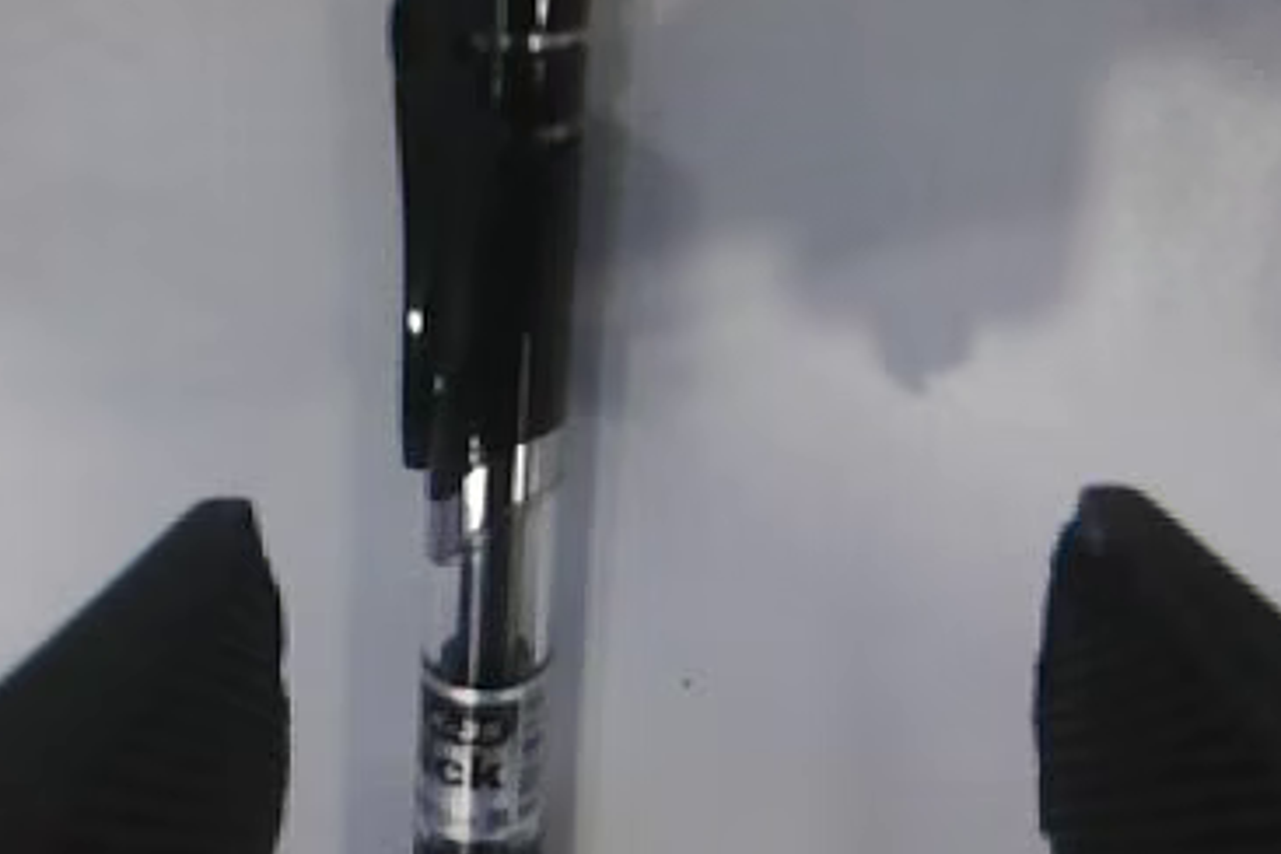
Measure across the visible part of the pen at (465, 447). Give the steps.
True size ≈ 1.3 cm
Opposite edges: (405, 444), (559, 452)
Size in pixels = √((559 − 405)² + (452 − 444)²) = 154 px
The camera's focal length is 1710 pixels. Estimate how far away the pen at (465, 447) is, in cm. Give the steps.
Depth = focal length × true size ÷ size in pixels = 1710 × 1.3 ÷ 154 = 14.4 cm
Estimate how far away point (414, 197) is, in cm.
14.1
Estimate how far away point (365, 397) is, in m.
0.16
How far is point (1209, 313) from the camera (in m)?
0.15
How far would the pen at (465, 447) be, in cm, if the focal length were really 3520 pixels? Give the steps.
Depth = focal length × true size ÷ size in pixels = 3520 × 1.3 ÷ 154 = 29.7 cm
